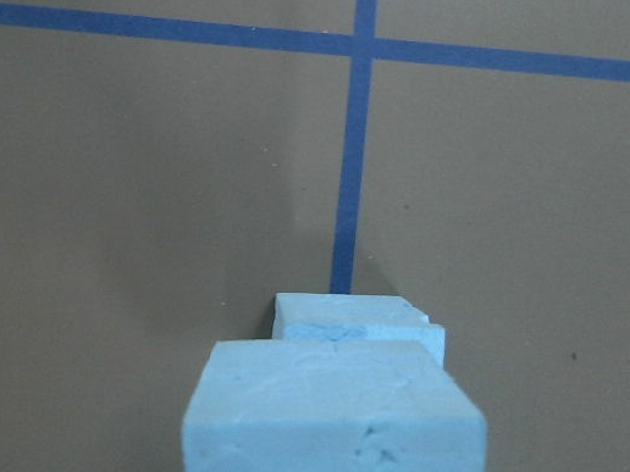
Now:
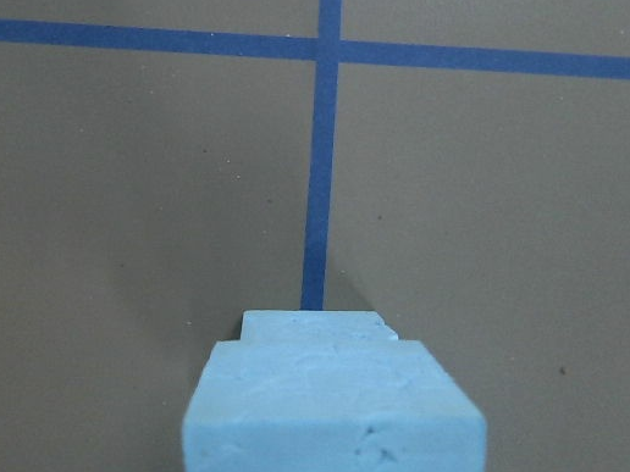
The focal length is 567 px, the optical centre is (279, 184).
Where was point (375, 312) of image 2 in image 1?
[401, 297]
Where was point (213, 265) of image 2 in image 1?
[247, 248]
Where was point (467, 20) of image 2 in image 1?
[493, 22]
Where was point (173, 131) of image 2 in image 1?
[213, 119]
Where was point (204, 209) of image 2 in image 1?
[240, 194]
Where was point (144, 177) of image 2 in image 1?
[184, 162]
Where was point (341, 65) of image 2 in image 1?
[374, 61]
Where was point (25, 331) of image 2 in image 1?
[64, 307]
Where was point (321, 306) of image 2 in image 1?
[349, 290]
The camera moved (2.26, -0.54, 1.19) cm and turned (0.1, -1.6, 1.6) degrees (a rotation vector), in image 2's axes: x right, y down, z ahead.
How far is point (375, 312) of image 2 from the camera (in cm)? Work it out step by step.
Match in image 1: (401, 297)
Lens distortion: small
Corrected for the turn = (401, 297) rotated by (-0.1, 1.6, -1.6) degrees = (421, 295)
Disparity in x = 421 - 375 = 46 px
Pixels from centre = 421 - 279 = 142 px
Depth = (focal length * move right - pixels from centre * move ahead) / disparity = (567 * 2.26 - 142 * 1.19) / 46 = (1281.42 - 168.98) / 46 = 1112.44 / 46 = 24.2 cm
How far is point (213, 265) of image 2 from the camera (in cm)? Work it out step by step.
Match in image 1: (247, 248)
Lens distortion: small
Corrected for the turn = (247, 248) rotated by (-0.1, 1.6, -1.6) degrees = (265, 250)
Disparity in x = 265 - 213 = 52 px
Pixels from centre = 265 - 279 = -14 px
Depth = (focal length * move right - pixels from centre * move ahead) / disparity = (567 * 2.26 - (-14) * 1.19) / 52 = (1281.42 - (-16.66)) / 52 = 1298.08 / 52 = 25.0 cm
